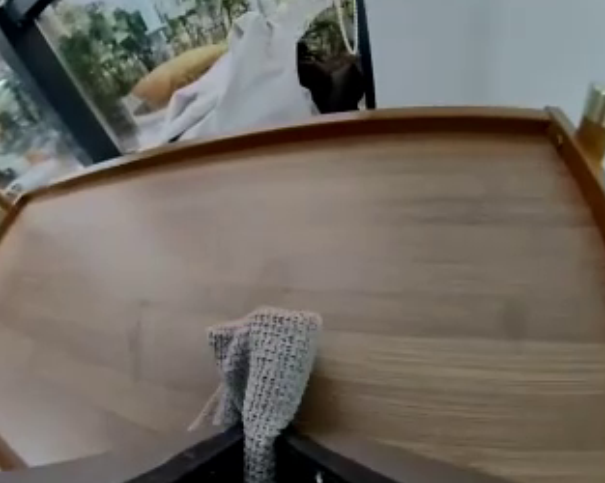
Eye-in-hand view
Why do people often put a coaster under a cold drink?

It keeps moisture from the glass from leaving a ring on the furniture.

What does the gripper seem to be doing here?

It seems to be wiping the table with a piece of cloth.

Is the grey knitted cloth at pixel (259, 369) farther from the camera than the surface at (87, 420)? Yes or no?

No.

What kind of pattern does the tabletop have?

It has a wood grain pattern with light and dark streaks.

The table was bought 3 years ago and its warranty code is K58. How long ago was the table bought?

3 years ago

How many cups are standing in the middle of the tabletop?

There are no cups in the middle of the tabletop.

